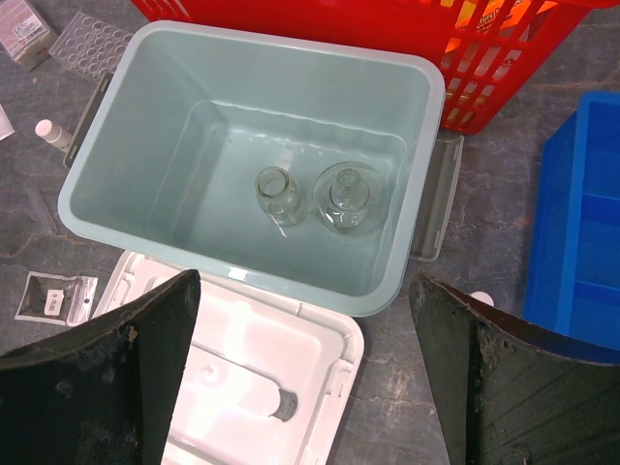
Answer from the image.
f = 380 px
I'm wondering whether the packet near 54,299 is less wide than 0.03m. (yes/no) No
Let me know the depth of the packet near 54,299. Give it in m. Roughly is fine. Approximately 0.45m
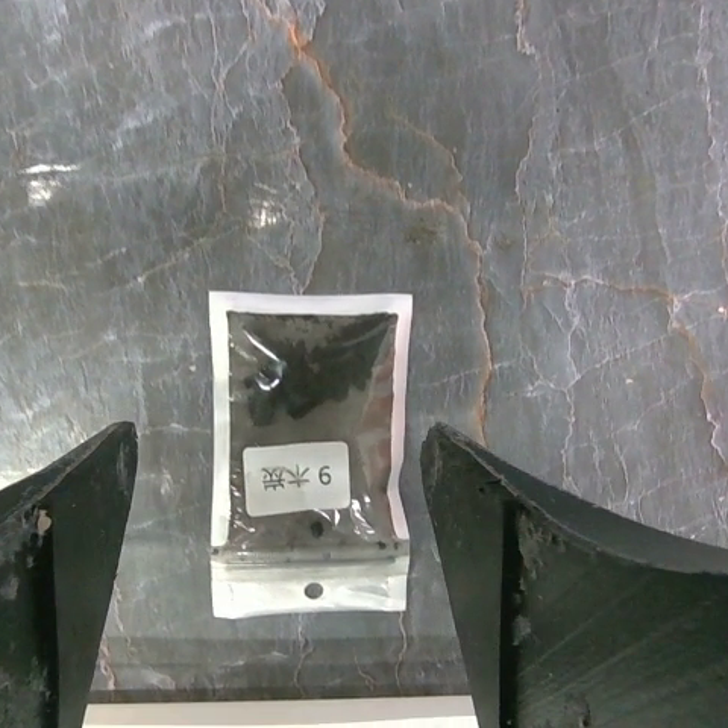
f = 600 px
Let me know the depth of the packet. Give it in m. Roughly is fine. Approximately 0.18m
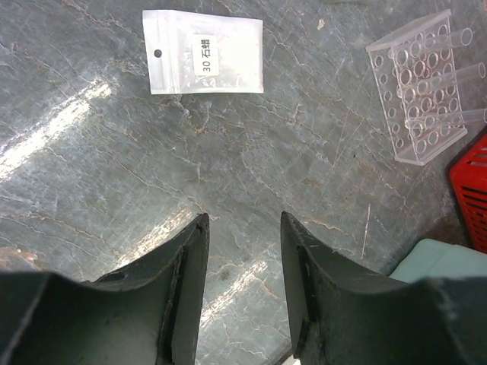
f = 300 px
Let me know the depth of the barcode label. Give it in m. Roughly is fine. Approximately 0.23m
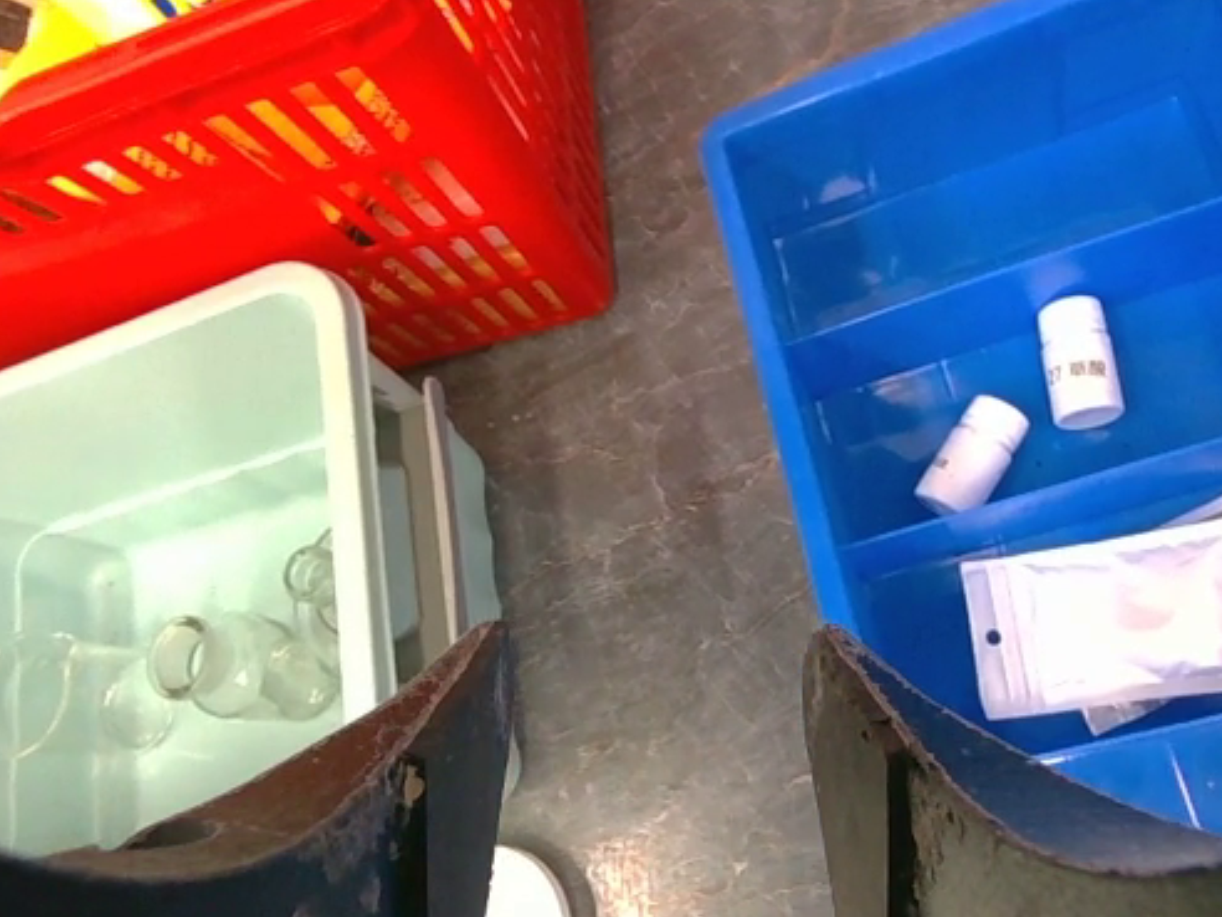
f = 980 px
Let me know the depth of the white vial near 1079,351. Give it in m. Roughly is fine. Approximately 0.36m
